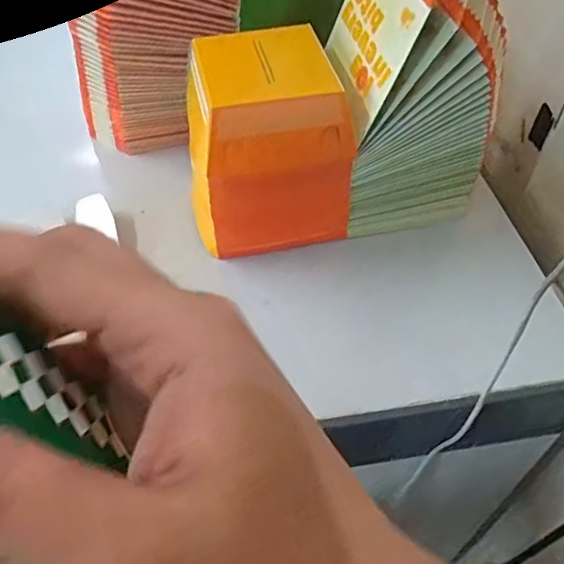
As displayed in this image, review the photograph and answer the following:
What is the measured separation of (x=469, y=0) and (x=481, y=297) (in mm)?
215

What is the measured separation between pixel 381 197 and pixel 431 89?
0.297 feet

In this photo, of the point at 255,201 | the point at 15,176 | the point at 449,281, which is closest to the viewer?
the point at 255,201

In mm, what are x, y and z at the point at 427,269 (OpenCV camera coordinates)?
(118, -10, 466)

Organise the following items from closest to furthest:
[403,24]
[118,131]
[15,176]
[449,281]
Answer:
[403,24], [449,281], [118,131], [15,176]

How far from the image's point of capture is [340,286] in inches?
18.65

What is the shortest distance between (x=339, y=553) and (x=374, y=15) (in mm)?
366

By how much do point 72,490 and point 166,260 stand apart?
1.212ft

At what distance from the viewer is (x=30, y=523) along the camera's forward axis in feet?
0.357

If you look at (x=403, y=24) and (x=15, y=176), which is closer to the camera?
(x=403, y=24)

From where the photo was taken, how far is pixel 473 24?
36.8cm

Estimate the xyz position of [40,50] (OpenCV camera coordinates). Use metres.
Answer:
(-0.314, -0.300, 0.746)

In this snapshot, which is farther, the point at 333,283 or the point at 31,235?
the point at 333,283

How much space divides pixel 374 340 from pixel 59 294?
1.186ft

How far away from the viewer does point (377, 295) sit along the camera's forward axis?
47.0cm

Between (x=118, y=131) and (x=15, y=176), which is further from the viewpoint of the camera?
(x=15, y=176)

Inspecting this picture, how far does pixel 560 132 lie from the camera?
0.491 meters

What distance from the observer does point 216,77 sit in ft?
1.276

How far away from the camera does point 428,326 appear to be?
46.0cm

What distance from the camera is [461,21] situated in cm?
35.9

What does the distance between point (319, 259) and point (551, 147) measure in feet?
0.764

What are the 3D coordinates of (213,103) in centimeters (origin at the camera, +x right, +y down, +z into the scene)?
(-4.4, -11.6, 37.3)

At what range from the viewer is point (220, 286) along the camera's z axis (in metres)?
0.470
